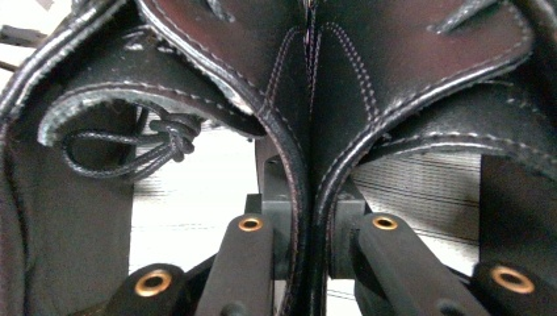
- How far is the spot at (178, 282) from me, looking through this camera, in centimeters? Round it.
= 5
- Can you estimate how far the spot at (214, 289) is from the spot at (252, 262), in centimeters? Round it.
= 1
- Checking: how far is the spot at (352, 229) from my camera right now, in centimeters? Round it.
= 7
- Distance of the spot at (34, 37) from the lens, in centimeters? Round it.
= 33
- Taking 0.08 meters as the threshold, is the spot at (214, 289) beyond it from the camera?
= no
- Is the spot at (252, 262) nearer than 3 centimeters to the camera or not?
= no
